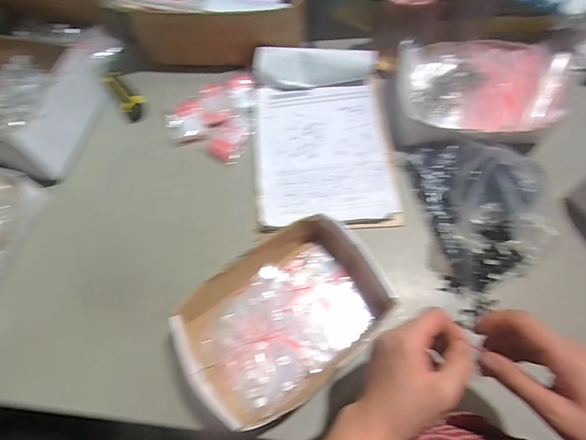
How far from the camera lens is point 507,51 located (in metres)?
0.605

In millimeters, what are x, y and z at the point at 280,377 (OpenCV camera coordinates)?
(-15, 195, 430)

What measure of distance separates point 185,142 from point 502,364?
544 millimetres

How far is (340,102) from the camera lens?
24.91 inches

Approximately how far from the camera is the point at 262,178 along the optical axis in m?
0.572

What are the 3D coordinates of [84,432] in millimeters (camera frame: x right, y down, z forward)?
(-358, 365, 598)

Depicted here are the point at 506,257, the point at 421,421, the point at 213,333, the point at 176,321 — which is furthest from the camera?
the point at 506,257

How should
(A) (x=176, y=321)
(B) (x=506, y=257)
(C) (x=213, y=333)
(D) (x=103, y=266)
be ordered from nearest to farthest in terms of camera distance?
(A) (x=176, y=321)
(C) (x=213, y=333)
(B) (x=506, y=257)
(D) (x=103, y=266)

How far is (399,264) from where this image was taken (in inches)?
19.55

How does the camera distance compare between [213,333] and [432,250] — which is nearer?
[213,333]

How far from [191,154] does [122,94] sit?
194 mm

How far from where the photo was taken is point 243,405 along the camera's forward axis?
41.4cm

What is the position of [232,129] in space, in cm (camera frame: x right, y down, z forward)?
(-10.6, -15.7, 60.5)

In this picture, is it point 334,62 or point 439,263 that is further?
point 334,62

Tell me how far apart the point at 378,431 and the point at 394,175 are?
373 millimetres

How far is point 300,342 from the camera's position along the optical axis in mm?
443

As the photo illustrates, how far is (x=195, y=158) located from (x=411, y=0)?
0.440 metres

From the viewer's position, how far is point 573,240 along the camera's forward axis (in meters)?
0.500

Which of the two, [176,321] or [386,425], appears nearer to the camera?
[386,425]

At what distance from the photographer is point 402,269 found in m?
0.494

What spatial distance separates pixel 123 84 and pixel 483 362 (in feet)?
2.398

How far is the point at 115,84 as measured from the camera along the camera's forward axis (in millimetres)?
675

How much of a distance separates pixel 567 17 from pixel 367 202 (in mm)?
487
